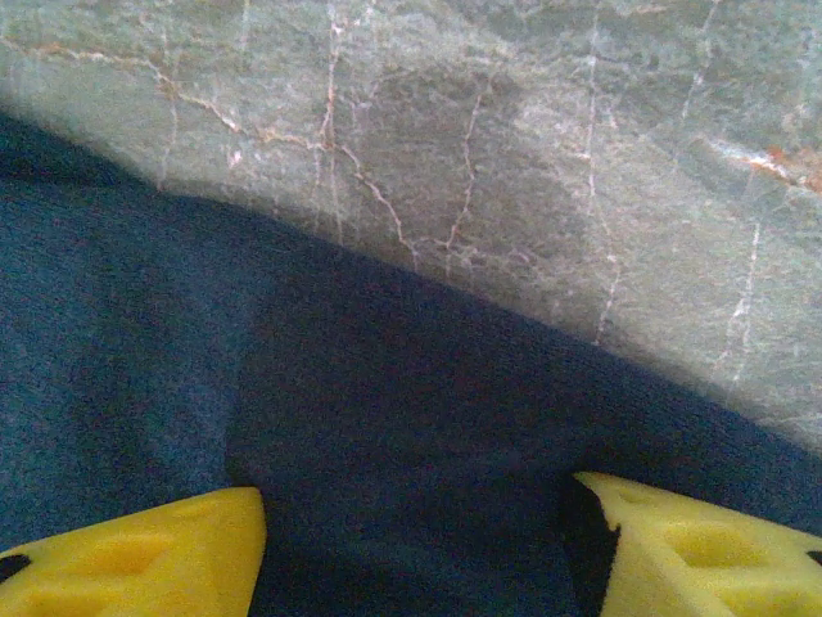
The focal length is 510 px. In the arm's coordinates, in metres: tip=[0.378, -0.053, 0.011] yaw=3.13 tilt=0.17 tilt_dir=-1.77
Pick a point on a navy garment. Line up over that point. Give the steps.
Navy garment: at (195, 347)
Where the gripper would land: (411, 496)
Gap right in the picture ≈ -0.034 m
Gap up in the picture ≈ 0.033 m
Picture right, in the arm's axes = (cos(yaw), sin(yaw)) = (cos(3.13), sin(3.13)) = (-1.000, 0.012)
Picture up, in the arm's axes = (-sin(yaw), cos(yaw)) = (-0.012, -1.000)
Move = gap right × picture right + gap up × picture up = -0.034 × (-1.000, 0.012) + 0.033 × (-0.012, -1.000) = (0.034, -0.033) m
New position = tip + move = (0.378, -0.053) + (0.034, -0.033) = (0.412, -0.086) m
Length of the move = √(0.034² + (-0.033)²) = 0.047 m
Lined up to begin with (within 0.02 m)? 0.047 ≥ 0.02, so no
